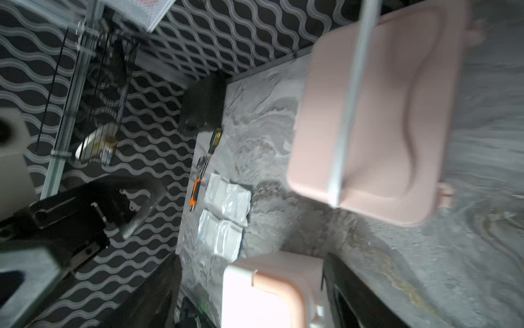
You're looking through the wrist camera. How would you move to aim straight at the folded-down peach handle at <273, 285>? In m, please. -> right 0.025 meters and down 0.155 meters
tcp to the folded-down peach handle at <273, 285> along the approach axis, how far
In m, please. -> 0.084 meters
